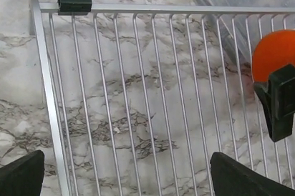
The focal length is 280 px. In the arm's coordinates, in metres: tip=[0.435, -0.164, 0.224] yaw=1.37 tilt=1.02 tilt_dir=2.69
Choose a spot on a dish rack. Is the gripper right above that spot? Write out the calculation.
Dish rack: at (55, 141)
Where the gripper would land: (70, 154)
Offset right in the image ≈ -0.027 m
Offset up in the image ≈ 0.013 m
Image right, in the arm's axes = (cos(yaw), sin(yaw)) = (cos(1.37), sin(1.37)) = (0.199, 0.980)
Image up, in the arm's axes = (-sin(yaw), cos(yaw)) = (-0.980, 0.199)
Move = offset right · image right + offset up · image up = -0.027 · (0.199, 0.980) + 0.013 · (-0.980, 0.199) = (-0.018, -0.024) m
Target = tip + move = (0.435, -0.164) + (-0.018, -0.024) = (0.417, -0.188) m
Distance to move = √((-0.018)² + (-0.024)²) = 0.030 m
Lined up (within 0.02 m)? 0.030 ≥ 0.02, so no
